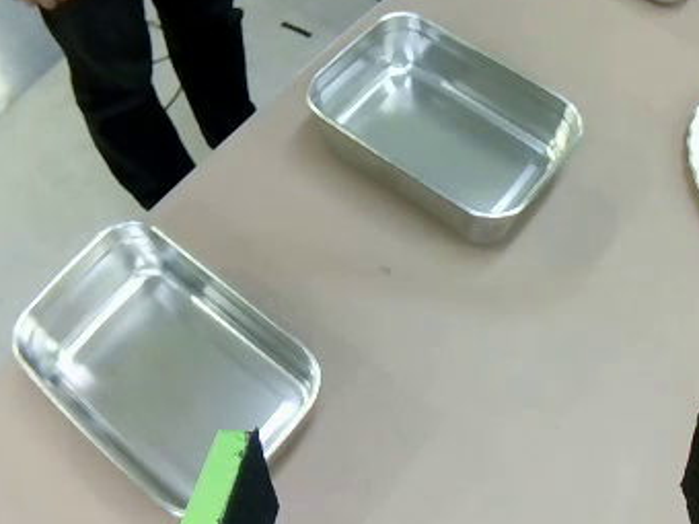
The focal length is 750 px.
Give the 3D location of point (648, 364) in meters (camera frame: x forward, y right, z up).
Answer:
(0.486, 0.207, -0.073)

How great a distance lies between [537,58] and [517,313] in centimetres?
24.3

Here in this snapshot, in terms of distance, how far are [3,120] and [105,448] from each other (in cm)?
160.2

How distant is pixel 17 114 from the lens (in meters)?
1.767

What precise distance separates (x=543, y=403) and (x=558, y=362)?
3.1 centimetres

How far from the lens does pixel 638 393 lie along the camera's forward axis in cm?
47.7

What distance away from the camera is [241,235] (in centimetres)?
54.1

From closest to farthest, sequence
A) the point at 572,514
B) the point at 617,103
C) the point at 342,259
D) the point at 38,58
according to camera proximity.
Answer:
the point at 572,514 < the point at 342,259 < the point at 617,103 < the point at 38,58

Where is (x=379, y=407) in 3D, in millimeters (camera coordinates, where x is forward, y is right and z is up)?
(481, 19, -95)

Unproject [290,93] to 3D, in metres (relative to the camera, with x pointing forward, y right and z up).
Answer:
(0.598, -0.049, 0.137)

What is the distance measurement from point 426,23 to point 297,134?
134 millimetres

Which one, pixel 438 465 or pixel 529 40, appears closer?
pixel 438 465

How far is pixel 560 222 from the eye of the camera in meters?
0.541

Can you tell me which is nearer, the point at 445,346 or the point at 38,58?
the point at 445,346

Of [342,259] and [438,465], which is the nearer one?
[438,465]

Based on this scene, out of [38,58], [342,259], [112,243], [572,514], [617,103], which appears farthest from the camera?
[38,58]

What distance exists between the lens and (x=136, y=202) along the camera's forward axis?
1.632 metres

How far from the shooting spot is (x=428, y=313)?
510mm

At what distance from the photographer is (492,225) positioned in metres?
0.499

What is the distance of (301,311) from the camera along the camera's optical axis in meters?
0.514

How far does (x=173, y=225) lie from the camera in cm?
54.5

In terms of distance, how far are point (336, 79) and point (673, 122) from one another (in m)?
0.286

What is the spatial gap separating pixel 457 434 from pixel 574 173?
229 mm
